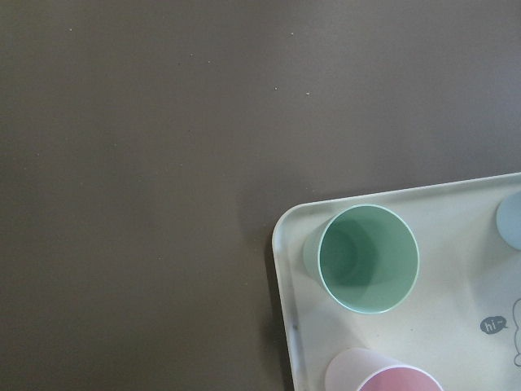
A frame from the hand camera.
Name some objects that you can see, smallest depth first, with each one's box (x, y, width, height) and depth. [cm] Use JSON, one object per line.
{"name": "green cup", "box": [304, 204, 115, 110], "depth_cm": 33.8}
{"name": "white tray", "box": [273, 173, 248, 218], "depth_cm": 36.0}

